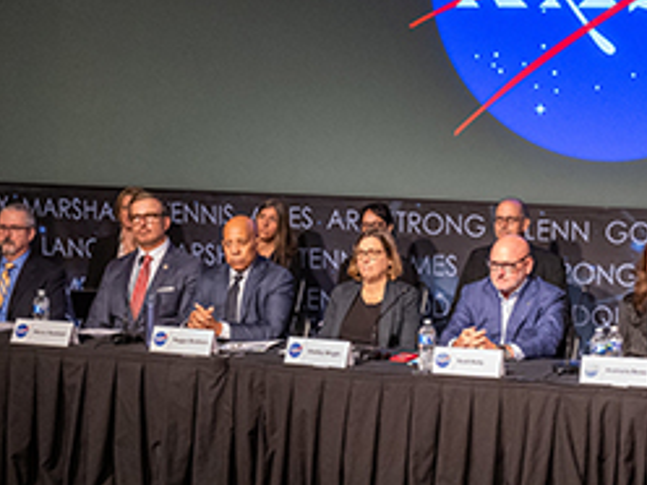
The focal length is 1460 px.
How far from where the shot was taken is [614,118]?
298 inches

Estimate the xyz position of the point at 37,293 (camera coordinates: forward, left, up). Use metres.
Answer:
(6.50, 1.22, -0.22)

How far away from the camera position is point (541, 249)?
7.42 m

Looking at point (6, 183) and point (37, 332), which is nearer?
point (37, 332)

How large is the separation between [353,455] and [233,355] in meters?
0.58

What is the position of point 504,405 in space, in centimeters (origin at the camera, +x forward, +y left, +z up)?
(468, -58, -53)

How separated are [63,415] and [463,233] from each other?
10.0 feet

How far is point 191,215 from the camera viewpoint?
845cm

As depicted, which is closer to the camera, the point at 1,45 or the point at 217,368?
the point at 217,368

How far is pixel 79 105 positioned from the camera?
28.8ft

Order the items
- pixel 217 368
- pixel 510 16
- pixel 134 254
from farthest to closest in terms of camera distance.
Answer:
1. pixel 510 16
2. pixel 134 254
3. pixel 217 368

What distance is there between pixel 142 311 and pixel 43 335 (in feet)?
2.94

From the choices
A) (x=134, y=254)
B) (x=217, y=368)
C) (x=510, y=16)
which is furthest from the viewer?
(x=510, y=16)

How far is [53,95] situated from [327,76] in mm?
1719

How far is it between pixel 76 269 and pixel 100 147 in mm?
728

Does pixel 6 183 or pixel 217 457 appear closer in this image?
pixel 217 457

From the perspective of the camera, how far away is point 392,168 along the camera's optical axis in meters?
8.07

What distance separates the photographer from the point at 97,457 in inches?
206

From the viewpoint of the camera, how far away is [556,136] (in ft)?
25.3

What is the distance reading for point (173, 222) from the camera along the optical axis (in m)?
8.48

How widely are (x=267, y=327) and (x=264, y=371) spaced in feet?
3.33

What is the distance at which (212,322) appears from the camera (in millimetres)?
5555

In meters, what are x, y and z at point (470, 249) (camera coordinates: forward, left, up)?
(7.79, -0.79, -0.03)
